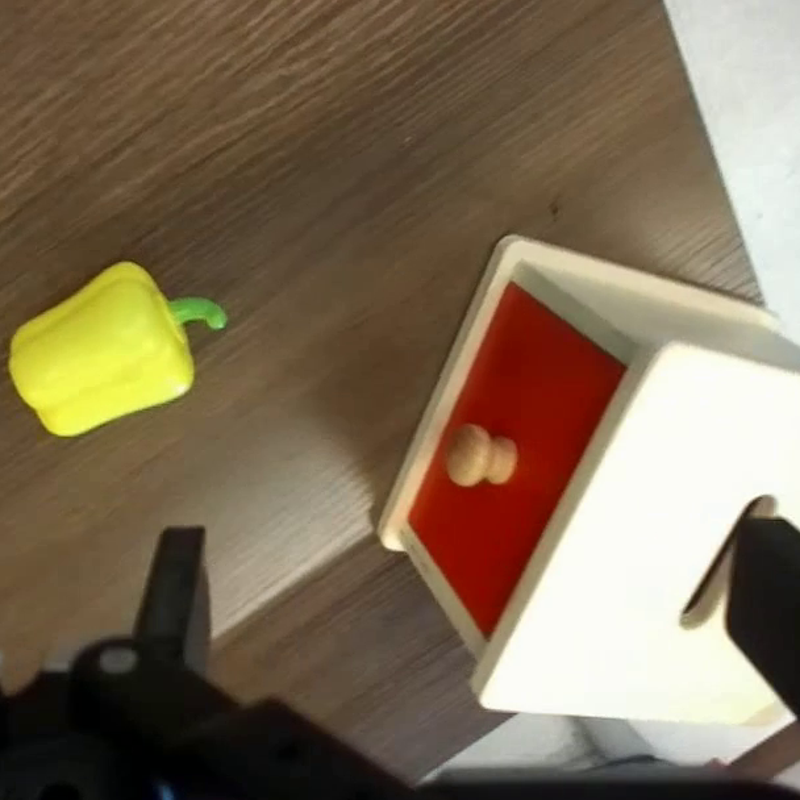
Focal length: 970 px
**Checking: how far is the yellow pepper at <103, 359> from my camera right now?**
32.5 cm.

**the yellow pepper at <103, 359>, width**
4.6 cm.

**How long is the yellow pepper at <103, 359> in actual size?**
6.7 cm.

